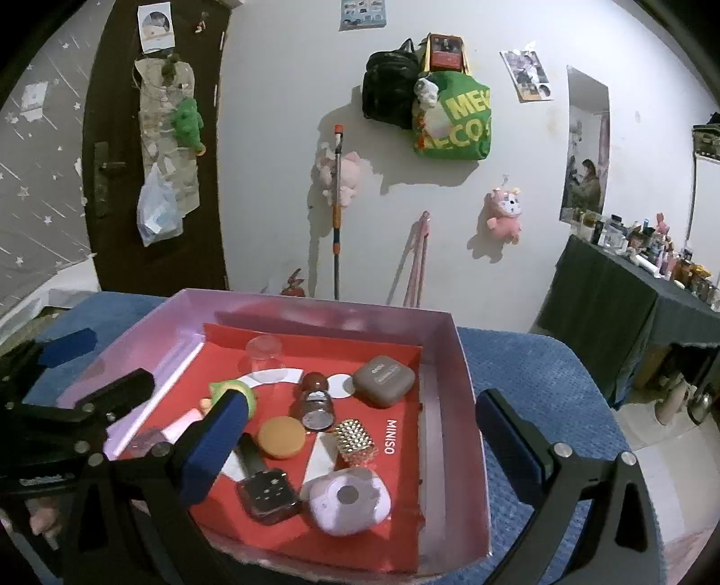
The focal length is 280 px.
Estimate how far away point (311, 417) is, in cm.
20.6
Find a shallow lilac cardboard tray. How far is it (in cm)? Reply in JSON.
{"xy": [161, 344], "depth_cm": 25.6}
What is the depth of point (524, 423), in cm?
7.6
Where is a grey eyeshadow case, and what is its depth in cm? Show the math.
Pixel: (383, 378)
Edges: (364, 365), (404, 394)
Size in the image = √((404 - 364)² + (394 - 365)²) = 49 px
Actual size ≈ 4.6 cm
Distance from the camera = focal length × actual size / size in the image = 280 × 4.6 / 49 = 26.3 cm
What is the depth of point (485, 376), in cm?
27.9
